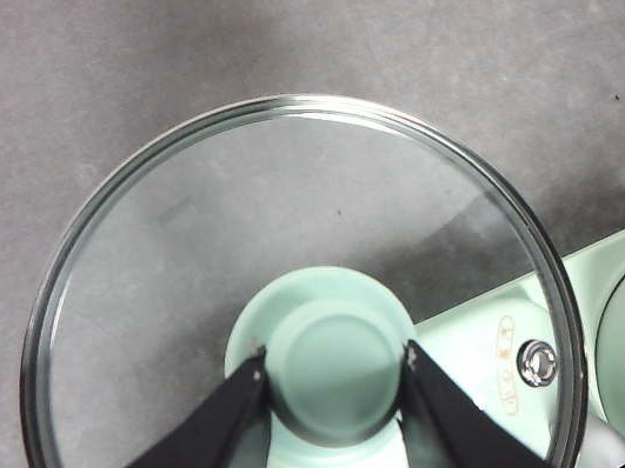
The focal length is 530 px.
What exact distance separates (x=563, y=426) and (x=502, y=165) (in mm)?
253

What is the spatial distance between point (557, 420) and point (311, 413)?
8.4cm

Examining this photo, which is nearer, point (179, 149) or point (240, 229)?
point (179, 149)

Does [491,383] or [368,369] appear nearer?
[368,369]

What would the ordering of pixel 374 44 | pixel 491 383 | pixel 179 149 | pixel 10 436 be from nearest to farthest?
pixel 179 149
pixel 491 383
pixel 10 436
pixel 374 44

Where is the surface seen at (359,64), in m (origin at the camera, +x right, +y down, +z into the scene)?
(0.034, -0.121, 0.380)

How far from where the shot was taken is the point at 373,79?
1.241 ft

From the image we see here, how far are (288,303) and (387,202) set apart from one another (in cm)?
25.3

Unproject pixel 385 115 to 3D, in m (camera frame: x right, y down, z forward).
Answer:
(0.022, -0.036, 0.162)

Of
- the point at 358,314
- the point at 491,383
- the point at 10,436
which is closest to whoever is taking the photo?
the point at 358,314

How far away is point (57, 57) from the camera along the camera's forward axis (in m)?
0.368

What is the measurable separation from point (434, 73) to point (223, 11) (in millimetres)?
156

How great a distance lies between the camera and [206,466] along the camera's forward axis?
0.256ft

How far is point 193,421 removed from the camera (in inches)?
3.48

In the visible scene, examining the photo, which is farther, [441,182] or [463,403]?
[441,182]

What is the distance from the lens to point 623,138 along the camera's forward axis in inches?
14.94

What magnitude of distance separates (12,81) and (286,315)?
0.336 m

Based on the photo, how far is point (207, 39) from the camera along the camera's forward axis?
37.6cm

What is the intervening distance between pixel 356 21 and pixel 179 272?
0.216 metres

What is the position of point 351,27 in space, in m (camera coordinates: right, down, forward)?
(0.028, -0.149, 0.384)

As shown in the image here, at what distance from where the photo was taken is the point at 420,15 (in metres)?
0.388

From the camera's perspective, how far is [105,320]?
34.2cm

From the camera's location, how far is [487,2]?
0.393m
